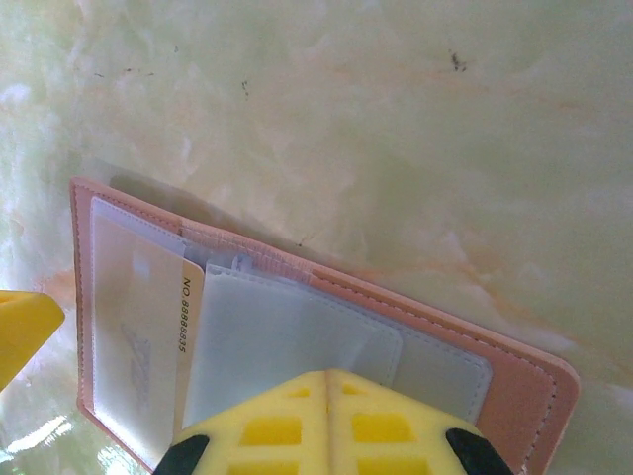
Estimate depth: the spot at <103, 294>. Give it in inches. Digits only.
6
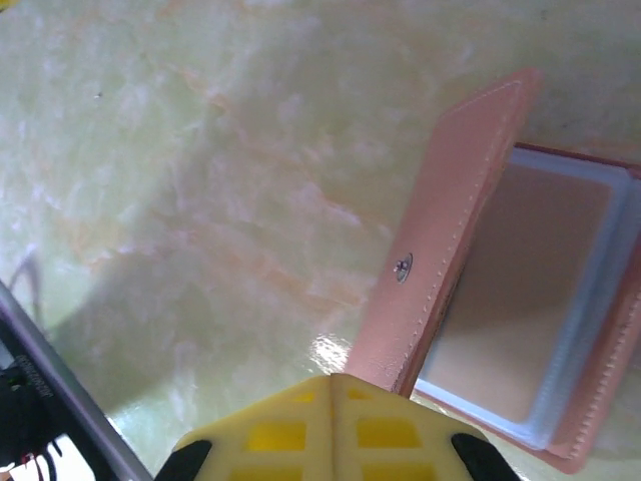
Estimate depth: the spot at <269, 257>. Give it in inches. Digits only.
8
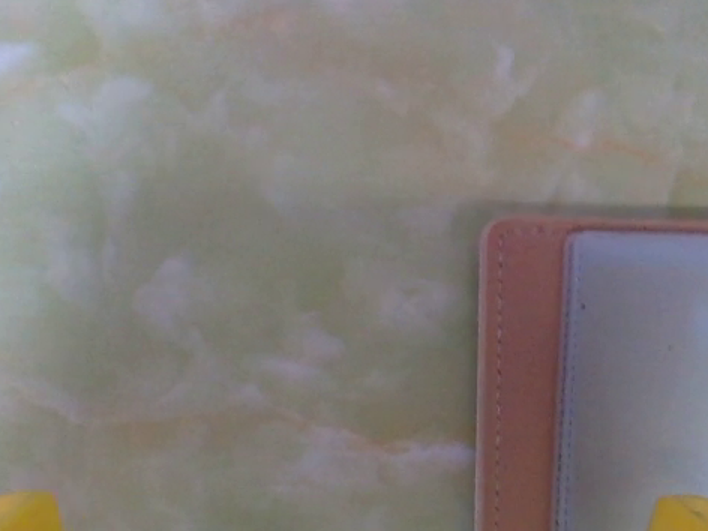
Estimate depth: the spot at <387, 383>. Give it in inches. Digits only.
5
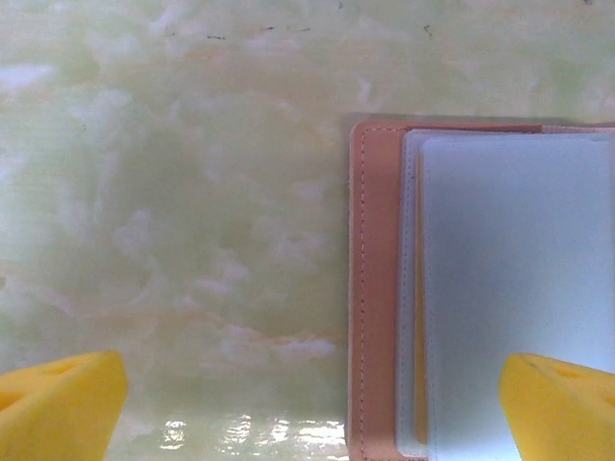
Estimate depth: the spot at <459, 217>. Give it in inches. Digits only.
4
